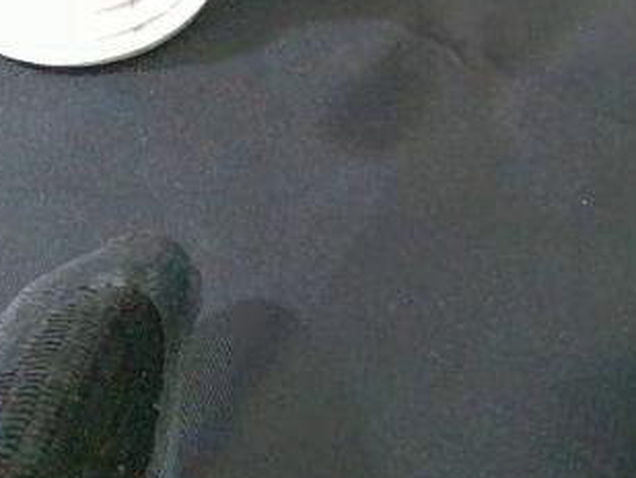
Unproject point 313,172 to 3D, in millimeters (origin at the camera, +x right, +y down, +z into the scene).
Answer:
(0, -14, 175)

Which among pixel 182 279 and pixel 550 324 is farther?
pixel 550 324

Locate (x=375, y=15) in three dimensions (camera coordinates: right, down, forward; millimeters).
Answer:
(14, -53, 197)

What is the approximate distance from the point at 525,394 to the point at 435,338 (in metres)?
0.019

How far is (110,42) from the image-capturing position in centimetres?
17.5

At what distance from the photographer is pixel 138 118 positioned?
0.581 ft

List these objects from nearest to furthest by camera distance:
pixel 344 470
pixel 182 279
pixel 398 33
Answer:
pixel 182 279
pixel 344 470
pixel 398 33

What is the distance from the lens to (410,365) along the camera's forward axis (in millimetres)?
151

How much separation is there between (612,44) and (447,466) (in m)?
0.111

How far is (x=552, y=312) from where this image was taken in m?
0.160

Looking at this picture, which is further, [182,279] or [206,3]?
[206,3]

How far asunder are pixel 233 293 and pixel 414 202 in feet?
0.136

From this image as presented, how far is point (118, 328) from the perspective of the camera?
0.081 metres

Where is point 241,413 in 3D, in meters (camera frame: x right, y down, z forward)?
(-0.012, 0.029, 0.144)

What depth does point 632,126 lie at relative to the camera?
0.184m

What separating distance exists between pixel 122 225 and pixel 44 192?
17mm

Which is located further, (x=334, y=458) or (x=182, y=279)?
(x=334, y=458)

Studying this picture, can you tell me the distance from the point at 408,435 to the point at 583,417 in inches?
1.25

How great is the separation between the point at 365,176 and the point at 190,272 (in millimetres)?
79

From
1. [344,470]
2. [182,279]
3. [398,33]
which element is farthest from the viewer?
[398,33]

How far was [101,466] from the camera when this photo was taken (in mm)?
75

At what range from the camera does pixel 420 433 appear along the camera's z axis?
144 mm

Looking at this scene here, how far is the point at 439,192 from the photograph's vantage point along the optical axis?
17.4 cm
